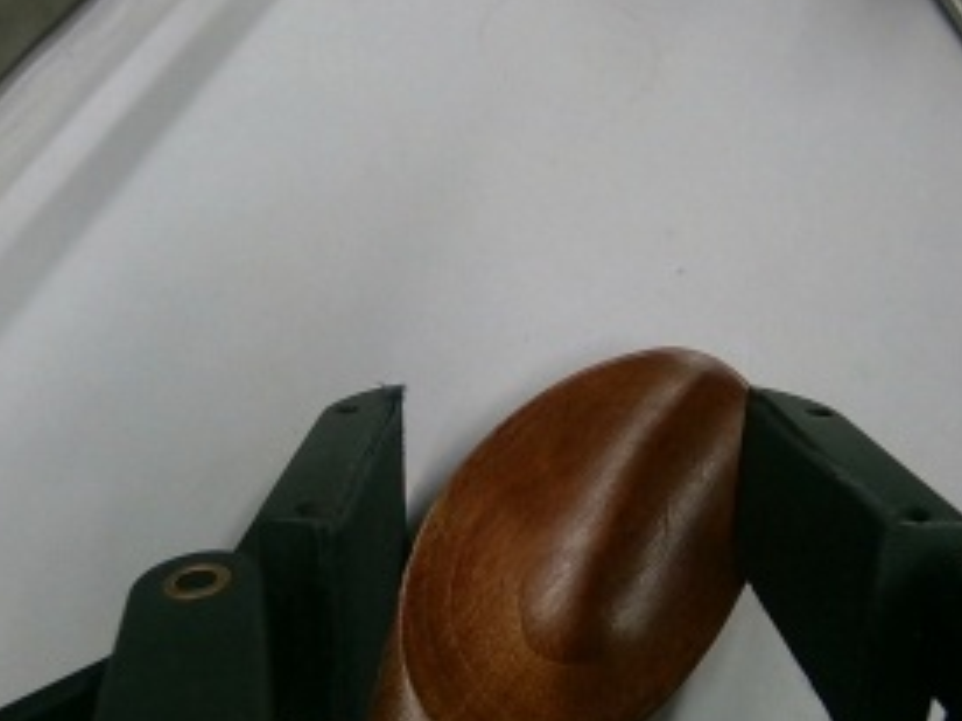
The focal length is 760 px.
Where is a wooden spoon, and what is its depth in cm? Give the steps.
Location: (578, 558)
Edge pixels: (411, 550), (700, 654)
Apparent size = sqrt((700 - 411)^2 + (654 - 550)^2) = 307 px
Real size: about 3.7 cm
Depth = focal length * real size / apparent size = 760 * 3.7 / 307 = 9.2 cm
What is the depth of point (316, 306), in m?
0.13
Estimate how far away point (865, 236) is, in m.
0.15
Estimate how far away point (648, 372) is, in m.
0.10
